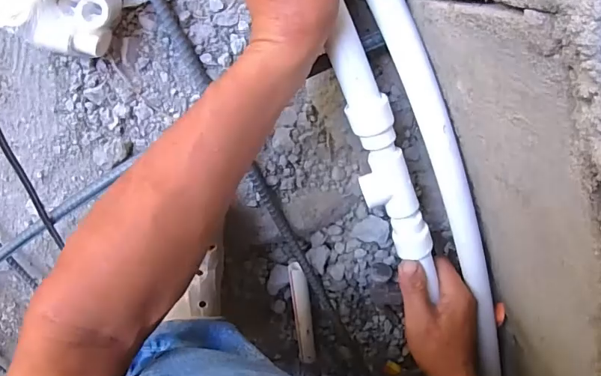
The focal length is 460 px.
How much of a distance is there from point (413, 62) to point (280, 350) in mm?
421

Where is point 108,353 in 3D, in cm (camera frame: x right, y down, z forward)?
(-11.3, 9.3, 23.9)

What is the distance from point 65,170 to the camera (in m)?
0.420

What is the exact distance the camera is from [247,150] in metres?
0.286

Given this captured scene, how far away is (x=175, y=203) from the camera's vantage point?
0.260 metres

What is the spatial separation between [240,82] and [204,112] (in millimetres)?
28

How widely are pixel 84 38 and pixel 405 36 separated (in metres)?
0.251

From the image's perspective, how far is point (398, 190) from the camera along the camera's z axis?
1.212 feet

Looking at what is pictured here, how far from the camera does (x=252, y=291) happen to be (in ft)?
1.799

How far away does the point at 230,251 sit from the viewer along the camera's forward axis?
0.522 meters

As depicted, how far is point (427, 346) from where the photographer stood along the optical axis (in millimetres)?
382

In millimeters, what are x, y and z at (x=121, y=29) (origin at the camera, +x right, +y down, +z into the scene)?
(-154, -142, 367)

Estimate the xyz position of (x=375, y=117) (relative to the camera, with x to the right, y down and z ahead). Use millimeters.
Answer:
(56, -53, 341)

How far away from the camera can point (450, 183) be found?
38.0 centimetres

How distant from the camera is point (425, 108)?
0.347m
